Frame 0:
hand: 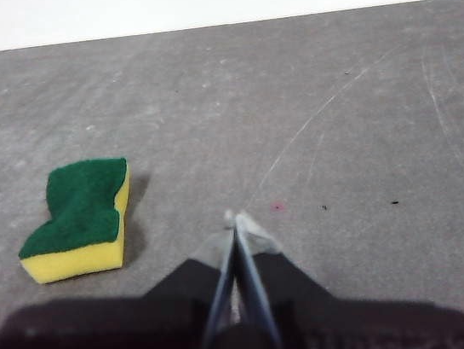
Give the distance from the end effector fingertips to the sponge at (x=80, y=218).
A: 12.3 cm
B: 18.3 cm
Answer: B
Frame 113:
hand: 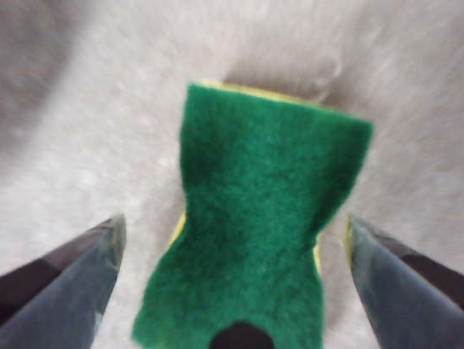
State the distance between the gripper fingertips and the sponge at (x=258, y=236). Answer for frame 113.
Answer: 1.0 cm
